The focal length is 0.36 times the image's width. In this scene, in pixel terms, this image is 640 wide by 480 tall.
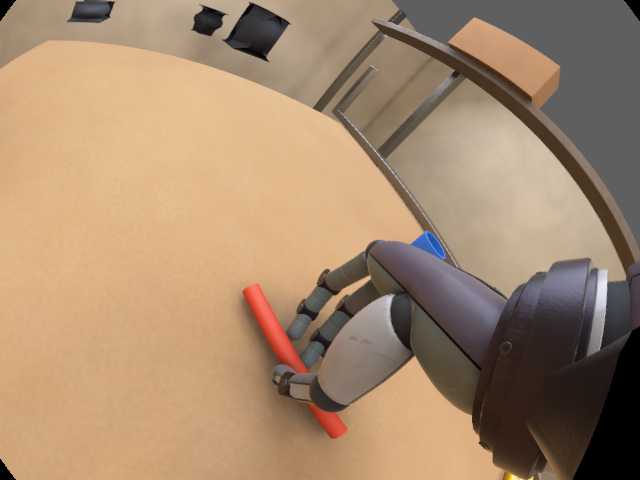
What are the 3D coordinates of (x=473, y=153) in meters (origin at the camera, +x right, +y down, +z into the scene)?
(1.233, -0.695, 1.505)

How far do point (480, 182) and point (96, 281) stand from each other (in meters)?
2.020

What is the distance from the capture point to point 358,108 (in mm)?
2034

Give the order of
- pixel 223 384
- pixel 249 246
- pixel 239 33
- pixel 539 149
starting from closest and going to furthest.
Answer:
pixel 223 384, pixel 249 246, pixel 239 33, pixel 539 149

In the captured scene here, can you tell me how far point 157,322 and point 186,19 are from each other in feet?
5.695

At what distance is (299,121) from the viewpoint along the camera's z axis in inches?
22.43

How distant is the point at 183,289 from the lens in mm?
157

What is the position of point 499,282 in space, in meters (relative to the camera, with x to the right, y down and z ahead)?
(1.334, 0.316, 1.358)

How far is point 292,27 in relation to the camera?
1151mm

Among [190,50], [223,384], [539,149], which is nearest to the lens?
[223,384]

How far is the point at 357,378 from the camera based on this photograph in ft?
0.259

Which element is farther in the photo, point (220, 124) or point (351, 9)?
point (351, 9)

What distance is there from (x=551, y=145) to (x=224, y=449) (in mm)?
1099

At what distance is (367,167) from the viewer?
0.673 metres

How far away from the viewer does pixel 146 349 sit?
0.113 metres

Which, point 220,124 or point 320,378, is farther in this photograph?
point 220,124

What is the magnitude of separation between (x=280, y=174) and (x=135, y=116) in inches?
9.48

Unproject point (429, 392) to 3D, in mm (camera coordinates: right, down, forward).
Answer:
(150, 208, 247)

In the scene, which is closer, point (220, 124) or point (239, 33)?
point (220, 124)

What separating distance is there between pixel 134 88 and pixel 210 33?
105.2cm

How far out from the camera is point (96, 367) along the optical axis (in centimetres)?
8.1

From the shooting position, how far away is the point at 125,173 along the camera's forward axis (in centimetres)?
17.2

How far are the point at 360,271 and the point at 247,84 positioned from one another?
655 millimetres
